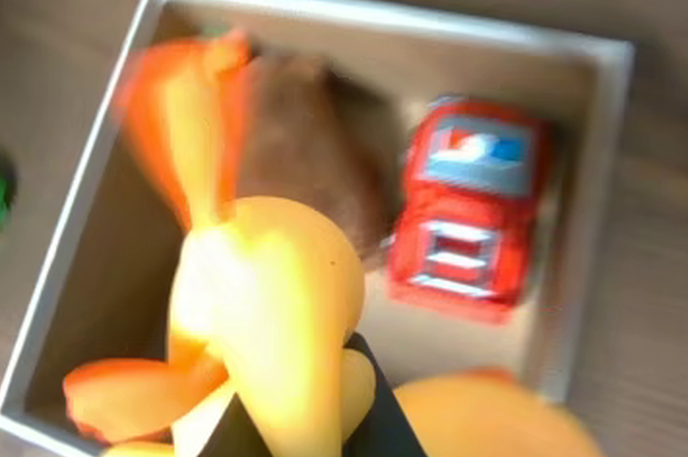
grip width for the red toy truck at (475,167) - 50 millimetres
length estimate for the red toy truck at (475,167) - 85 millimetres
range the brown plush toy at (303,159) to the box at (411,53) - 62 millimetres
